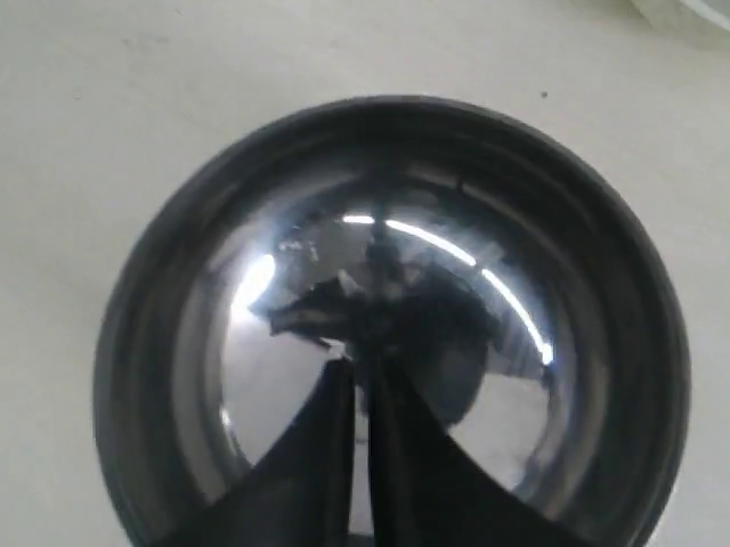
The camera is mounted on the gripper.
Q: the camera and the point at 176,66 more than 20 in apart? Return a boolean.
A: false
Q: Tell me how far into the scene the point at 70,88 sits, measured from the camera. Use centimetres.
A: 23.5 cm
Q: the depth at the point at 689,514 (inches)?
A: 8.0 in
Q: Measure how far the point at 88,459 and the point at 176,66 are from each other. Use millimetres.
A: 159 mm
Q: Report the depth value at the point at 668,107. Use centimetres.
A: 22.2 cm
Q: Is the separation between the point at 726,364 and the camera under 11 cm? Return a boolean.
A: false
